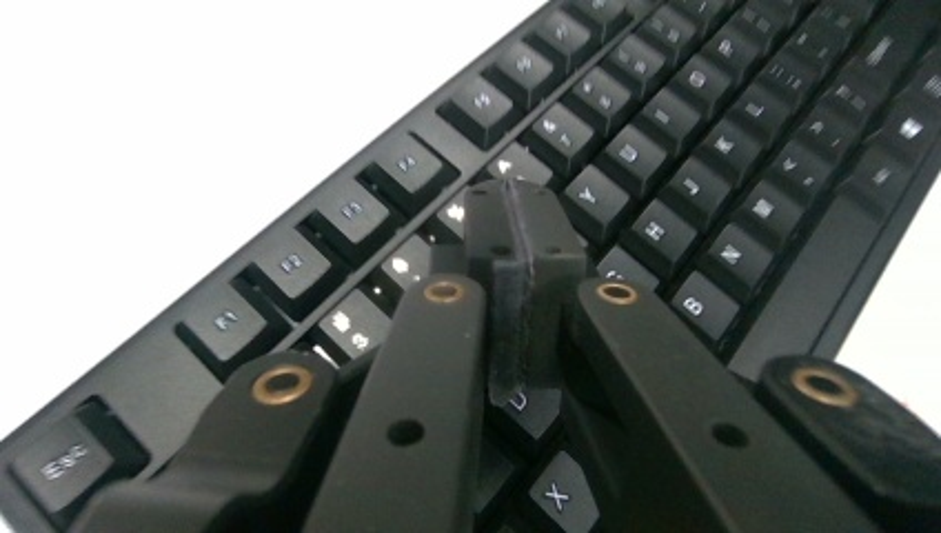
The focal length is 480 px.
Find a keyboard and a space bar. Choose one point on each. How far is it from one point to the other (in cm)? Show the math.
Keyboard: pixel (143, 394), depth ≈ 10.0 cm
Space bar: pixel (786, 329), depth ≈ 12.0 cm
Difference across the image ≈ 14.8 cm
Depth difference = 12.0 − 10.0 = 2.0 cm
Total distance = √(difference across the image² + depth difference²) = √(14.8² + 2.0²) = 14.9 cm
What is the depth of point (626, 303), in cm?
7.4
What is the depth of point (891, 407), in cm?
5.7
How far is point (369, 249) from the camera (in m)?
0.12
